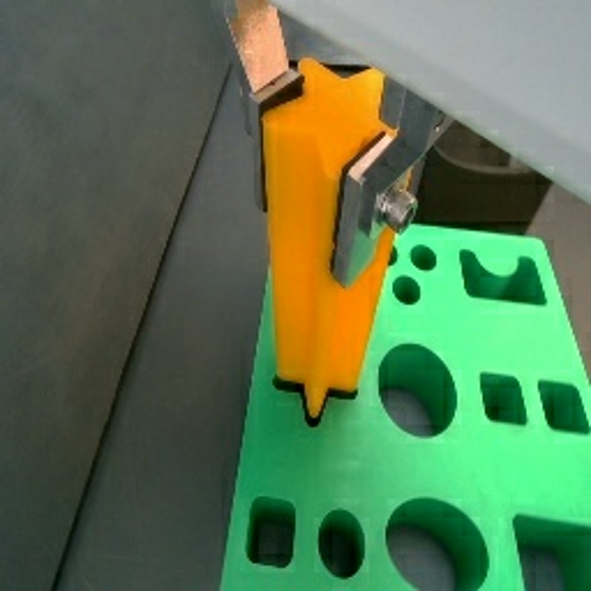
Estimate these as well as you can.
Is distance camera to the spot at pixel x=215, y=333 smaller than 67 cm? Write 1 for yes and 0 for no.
1
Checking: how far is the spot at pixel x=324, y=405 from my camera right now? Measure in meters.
Roughly 0.236 m.
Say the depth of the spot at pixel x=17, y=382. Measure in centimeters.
Roughly 24.0 cm.
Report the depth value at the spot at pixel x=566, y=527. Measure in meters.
Roughly 0.208 m.
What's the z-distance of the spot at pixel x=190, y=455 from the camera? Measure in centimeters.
Roughly 27.4 cm.
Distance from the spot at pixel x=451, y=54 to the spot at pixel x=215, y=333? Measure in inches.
Roughly 11.0 in.
